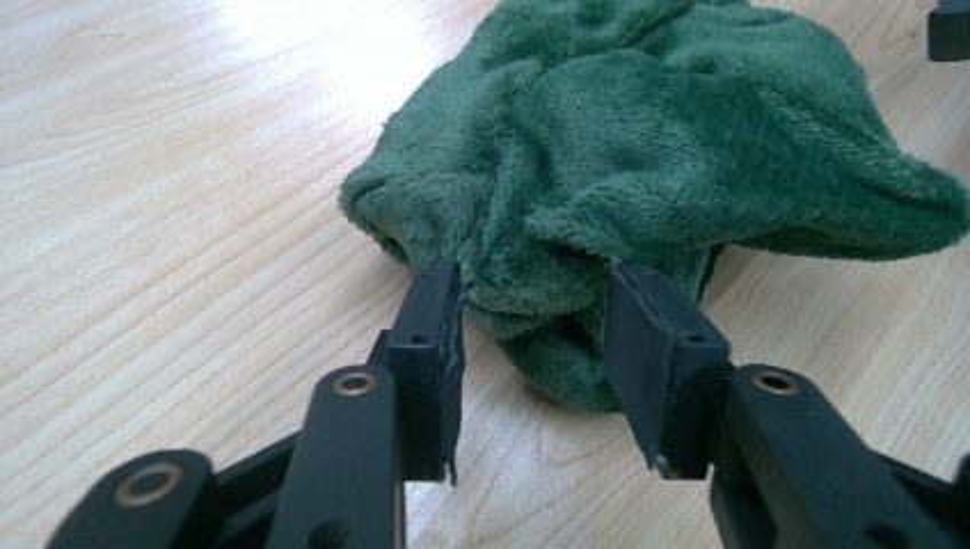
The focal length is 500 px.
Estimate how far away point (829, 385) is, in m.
0.15
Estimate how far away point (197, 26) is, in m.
0.25
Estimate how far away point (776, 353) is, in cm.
15.5
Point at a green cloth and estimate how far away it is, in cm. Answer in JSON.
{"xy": [637, 131], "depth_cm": 10.8}
